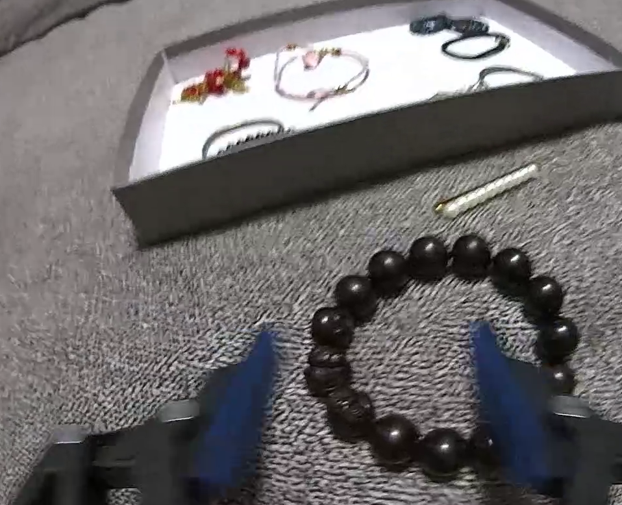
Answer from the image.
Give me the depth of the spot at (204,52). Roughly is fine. 28cm
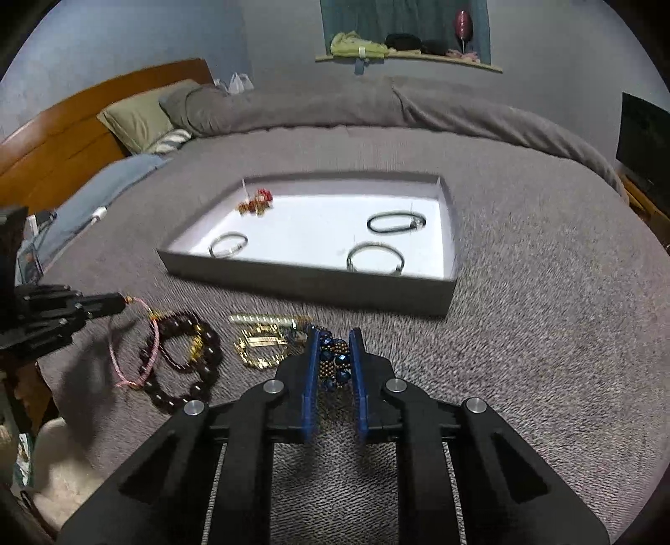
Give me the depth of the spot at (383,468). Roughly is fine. 11cm
